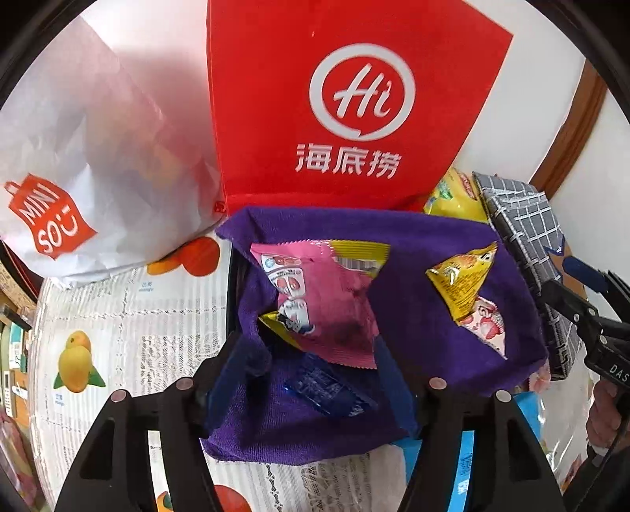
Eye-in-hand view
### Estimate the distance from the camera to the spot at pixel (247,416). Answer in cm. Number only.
12.9

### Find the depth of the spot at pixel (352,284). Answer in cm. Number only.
15.6

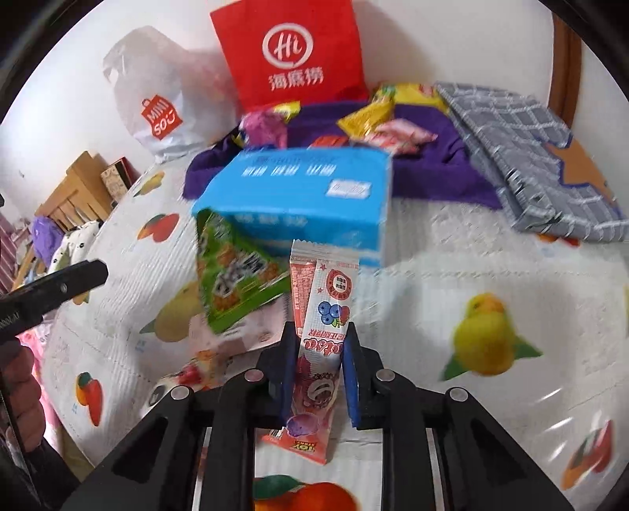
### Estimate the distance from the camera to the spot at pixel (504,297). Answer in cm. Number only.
14.2

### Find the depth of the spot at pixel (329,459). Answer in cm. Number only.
10.7

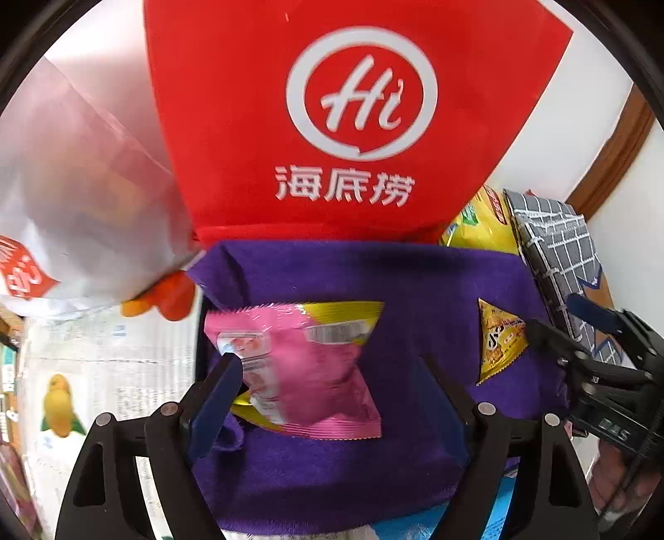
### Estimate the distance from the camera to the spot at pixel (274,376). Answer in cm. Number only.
13.5

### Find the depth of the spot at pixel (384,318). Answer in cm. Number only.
20.9

